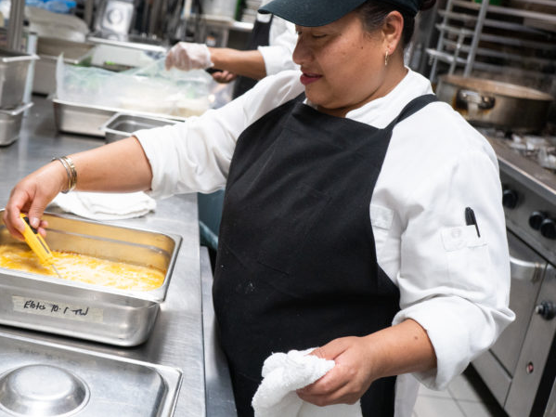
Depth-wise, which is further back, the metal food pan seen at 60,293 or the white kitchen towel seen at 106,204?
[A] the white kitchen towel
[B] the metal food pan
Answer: A
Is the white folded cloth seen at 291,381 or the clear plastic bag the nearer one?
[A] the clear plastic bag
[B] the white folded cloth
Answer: B
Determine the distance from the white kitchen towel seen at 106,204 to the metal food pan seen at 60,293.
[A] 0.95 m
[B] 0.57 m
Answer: B
